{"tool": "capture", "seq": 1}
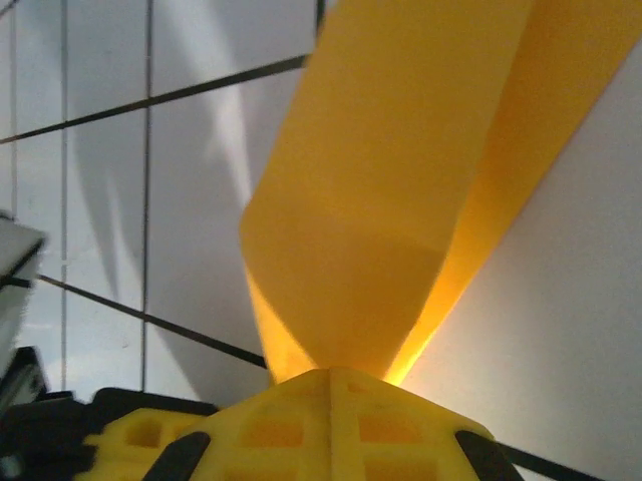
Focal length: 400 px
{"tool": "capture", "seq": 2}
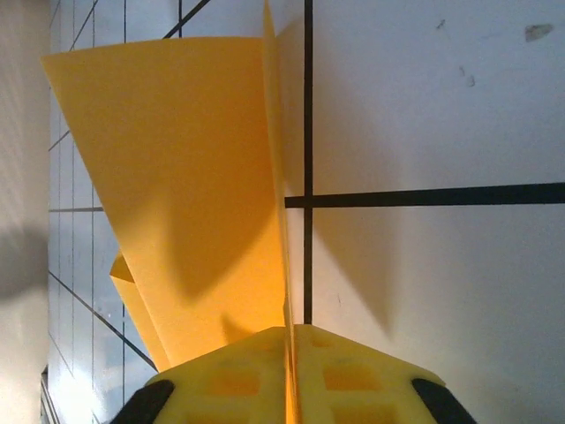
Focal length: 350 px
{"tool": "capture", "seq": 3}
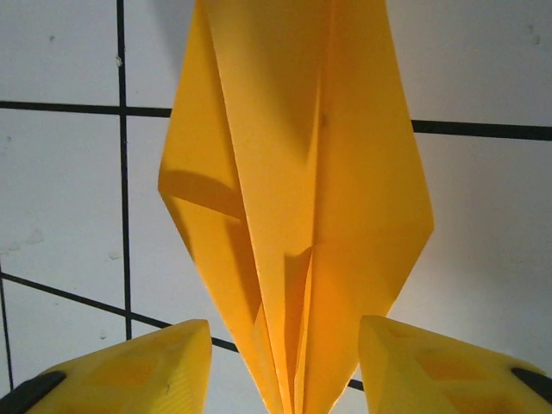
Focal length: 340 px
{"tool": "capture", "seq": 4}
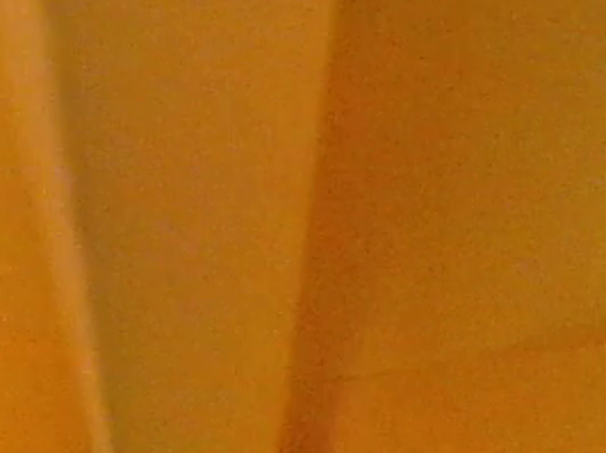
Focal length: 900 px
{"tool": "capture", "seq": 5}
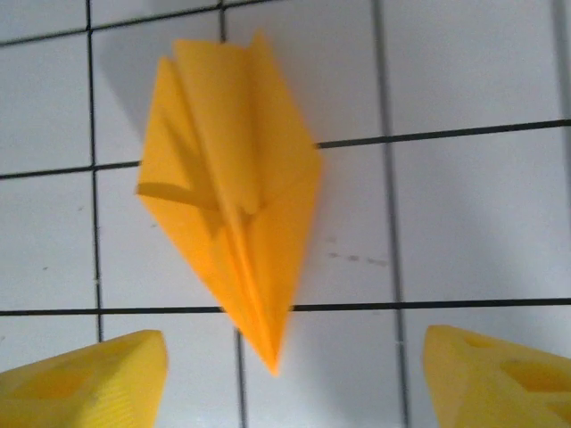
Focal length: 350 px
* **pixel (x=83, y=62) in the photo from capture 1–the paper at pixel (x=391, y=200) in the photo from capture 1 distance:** 22.4 cm.
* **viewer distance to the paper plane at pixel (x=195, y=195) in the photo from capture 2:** 10.7 cm.
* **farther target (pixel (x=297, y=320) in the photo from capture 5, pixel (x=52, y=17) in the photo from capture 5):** Pixel (x=52, y=17) in the photo from capture 5.
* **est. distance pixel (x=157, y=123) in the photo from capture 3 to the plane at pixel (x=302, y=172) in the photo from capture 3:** 7.5 cm.
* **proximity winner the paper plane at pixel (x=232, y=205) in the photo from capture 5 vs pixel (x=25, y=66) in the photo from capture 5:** The paper plane at pixel (x=232, y=205) in the photo from capture 5.
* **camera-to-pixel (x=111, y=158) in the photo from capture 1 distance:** 20.4 cm.
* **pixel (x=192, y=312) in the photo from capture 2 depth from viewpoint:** 11.6 cm.
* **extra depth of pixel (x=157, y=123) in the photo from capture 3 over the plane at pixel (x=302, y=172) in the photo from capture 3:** 3.9 cm.
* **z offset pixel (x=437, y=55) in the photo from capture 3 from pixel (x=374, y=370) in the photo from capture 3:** 2.6 cm.
